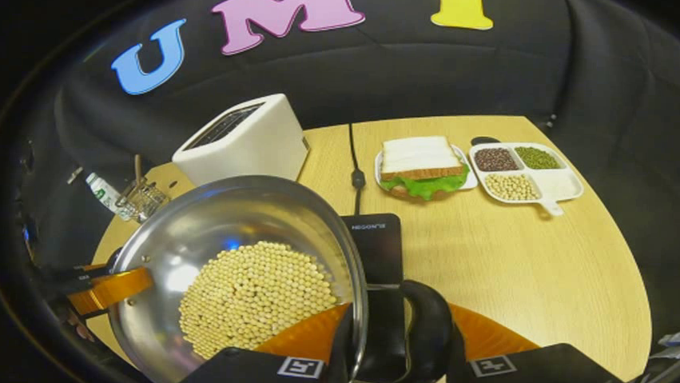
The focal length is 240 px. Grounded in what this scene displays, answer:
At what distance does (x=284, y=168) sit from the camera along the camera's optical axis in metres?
0.355

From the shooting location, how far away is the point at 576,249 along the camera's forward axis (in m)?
0.168

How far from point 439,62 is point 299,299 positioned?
22.51 inches

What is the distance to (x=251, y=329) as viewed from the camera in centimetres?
15.5

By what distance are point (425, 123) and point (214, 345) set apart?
0.506 m

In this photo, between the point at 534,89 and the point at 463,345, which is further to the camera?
the point at 534,89

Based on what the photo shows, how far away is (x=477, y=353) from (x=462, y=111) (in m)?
0.630

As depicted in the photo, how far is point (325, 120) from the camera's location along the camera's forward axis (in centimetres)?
62.0

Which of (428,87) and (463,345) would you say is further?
(428,87)

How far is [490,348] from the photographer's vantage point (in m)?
0.059

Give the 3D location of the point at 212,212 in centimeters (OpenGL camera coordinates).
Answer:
(-13.3, -1.8, -21.9)

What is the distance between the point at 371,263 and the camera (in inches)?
7.84

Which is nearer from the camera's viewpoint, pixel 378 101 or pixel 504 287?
pixel 504 287

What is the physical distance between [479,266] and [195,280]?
0.303 metres

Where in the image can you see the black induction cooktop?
(376, 237)

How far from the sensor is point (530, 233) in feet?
0.677

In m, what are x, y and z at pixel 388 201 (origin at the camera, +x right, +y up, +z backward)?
(0.061, -0.013, -0.300)

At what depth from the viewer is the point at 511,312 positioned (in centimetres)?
15.1
